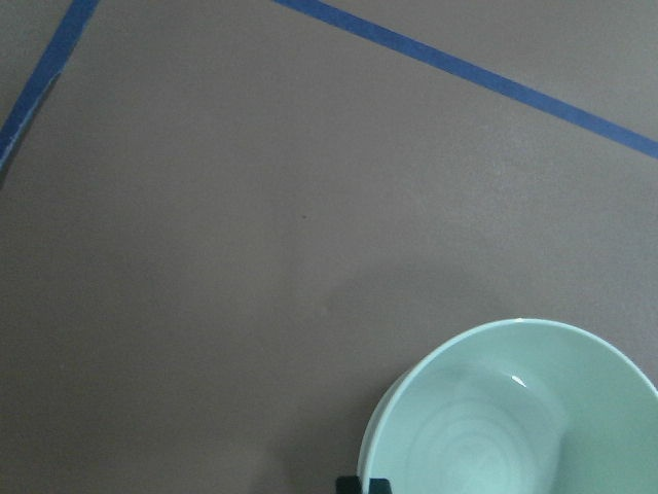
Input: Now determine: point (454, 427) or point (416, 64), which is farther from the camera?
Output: point (416, 64)
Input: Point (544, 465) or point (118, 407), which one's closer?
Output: point (118, 407)
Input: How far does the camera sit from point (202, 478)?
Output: 0.182 m
